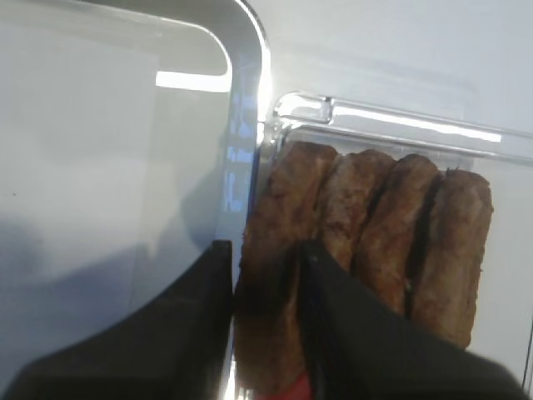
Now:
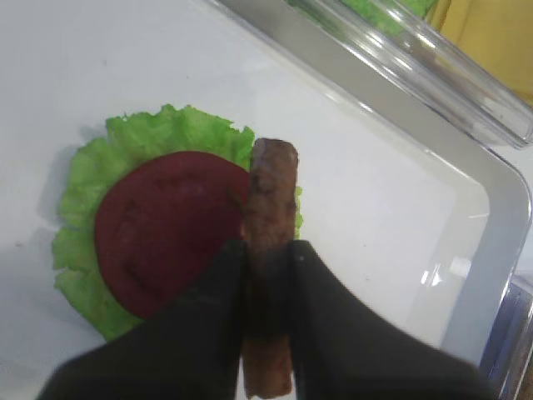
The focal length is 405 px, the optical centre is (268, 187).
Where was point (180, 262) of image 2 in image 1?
out of view
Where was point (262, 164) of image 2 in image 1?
out of view
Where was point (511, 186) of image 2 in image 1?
[225, 12]
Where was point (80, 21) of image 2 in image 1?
out of view
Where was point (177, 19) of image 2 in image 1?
out of view
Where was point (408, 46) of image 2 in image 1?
out of view
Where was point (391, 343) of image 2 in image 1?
on the gripper
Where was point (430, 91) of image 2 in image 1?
out of view
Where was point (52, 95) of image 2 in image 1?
out of view
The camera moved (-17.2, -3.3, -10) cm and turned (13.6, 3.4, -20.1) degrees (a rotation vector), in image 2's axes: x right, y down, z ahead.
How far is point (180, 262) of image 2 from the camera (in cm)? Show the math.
In image 1: out of view, so can't triangulate
Depth ~ 18.7 cm
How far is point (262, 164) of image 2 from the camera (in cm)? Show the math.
In image 1: out of view, so can't triangulate
Depth ~ 11.9 cm
